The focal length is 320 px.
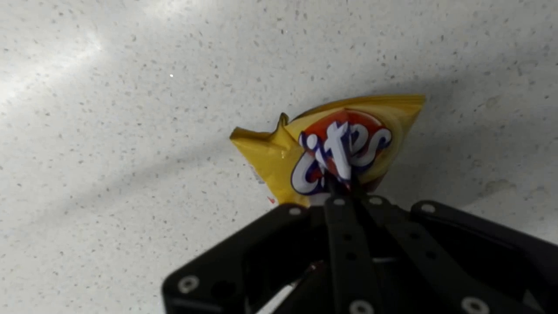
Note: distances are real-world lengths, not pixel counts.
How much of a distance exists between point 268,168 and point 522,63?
0.176 meters

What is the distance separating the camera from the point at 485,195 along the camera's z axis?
0.231 meters

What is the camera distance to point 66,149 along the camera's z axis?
0.224 m

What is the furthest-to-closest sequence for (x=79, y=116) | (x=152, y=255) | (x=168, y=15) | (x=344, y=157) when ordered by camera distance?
(x=152, y=255)
(x=79, y=116)
(x=168, y=15)
(x=344, y=157)

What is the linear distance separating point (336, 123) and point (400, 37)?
89mm

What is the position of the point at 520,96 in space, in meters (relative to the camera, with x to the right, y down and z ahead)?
(0.157, -0.037, 0.210)

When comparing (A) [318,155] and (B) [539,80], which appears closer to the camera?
(A) [318,155]

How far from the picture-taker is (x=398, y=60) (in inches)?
8.01

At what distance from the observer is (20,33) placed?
7.92 inches

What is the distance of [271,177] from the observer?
0.174m

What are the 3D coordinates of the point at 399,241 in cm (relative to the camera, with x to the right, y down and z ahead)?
(3.5, 2.6, 9.4)

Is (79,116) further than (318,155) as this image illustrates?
Yes

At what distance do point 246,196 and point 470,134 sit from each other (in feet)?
0.531

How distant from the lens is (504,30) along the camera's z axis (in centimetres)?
19.8

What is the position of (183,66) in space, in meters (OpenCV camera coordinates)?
(-0.064, -0.057, 0.206)

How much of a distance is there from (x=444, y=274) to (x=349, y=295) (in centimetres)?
2.6

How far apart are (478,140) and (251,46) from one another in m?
0.166

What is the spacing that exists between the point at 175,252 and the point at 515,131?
0.261 m

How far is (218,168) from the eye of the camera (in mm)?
227

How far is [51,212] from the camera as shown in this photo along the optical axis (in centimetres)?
23.9

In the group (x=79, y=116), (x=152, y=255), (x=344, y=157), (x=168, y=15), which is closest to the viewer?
(x=344, y=157)

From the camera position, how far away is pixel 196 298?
8.1cm

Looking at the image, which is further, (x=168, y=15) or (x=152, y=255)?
(x=152, y=255)
